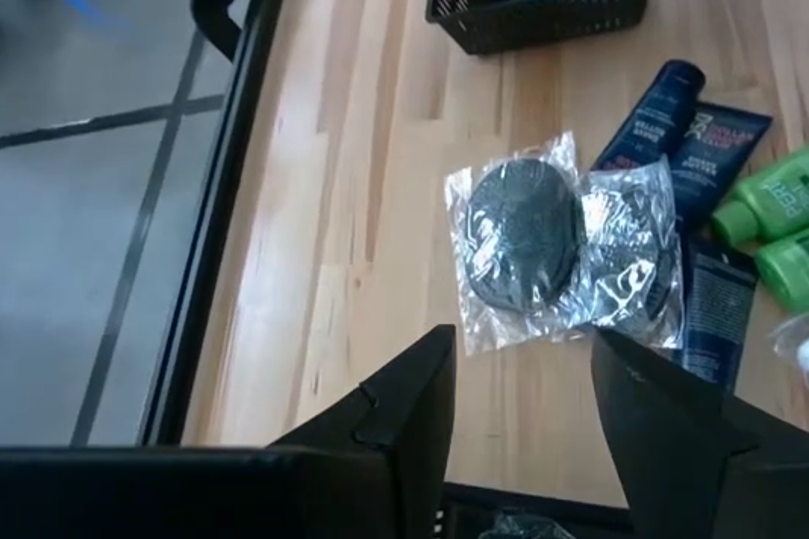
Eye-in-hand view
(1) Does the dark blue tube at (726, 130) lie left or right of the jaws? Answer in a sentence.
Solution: That's right.
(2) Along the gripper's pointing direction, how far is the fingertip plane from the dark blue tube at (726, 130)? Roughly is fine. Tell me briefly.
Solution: Approximately 21 cm.
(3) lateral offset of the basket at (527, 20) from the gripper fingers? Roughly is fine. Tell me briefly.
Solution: About 2 cm to the right.
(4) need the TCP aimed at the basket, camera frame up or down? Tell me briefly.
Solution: Up, toward the basket.
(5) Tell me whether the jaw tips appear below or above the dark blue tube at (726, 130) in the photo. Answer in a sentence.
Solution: In the photo, the jaw tips are below the dark blue tube at (726, 130).
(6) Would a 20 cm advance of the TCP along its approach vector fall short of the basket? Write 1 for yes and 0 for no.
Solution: 1
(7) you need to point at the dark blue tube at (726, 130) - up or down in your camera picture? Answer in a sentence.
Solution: Nudge it up.
